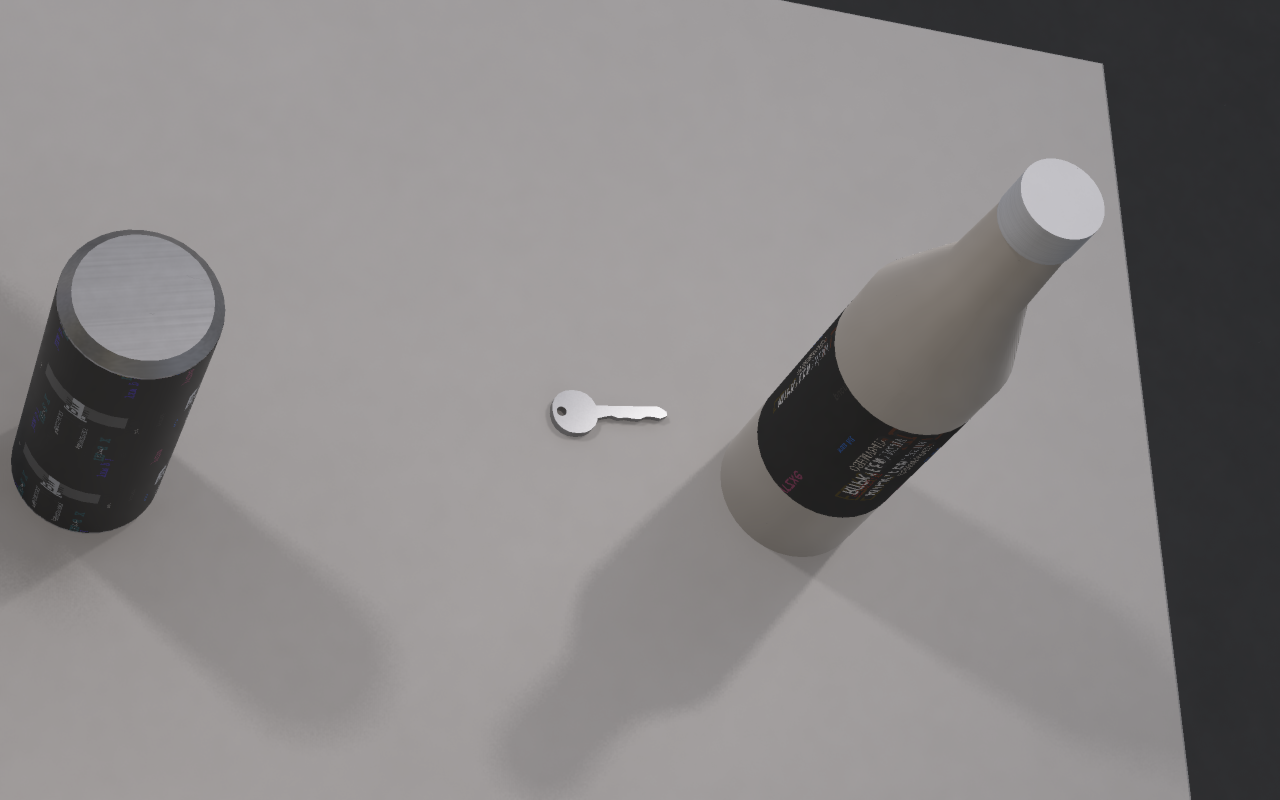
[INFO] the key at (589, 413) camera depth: 97 centimetres.
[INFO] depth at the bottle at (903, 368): 85 centimetres.
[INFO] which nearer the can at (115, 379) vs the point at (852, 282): The can at (115, 379).
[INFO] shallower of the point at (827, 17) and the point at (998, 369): The point at (998, 369).
